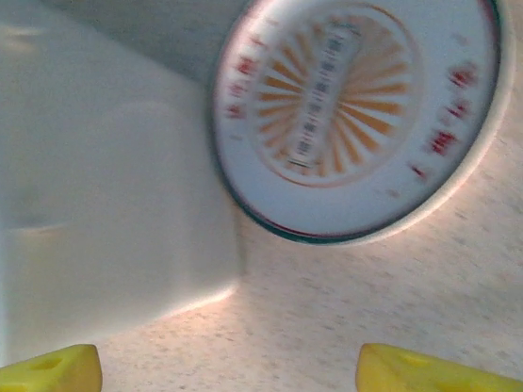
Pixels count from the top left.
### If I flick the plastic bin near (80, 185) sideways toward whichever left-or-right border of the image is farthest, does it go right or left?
right

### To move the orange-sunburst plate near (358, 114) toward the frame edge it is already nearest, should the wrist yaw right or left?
left

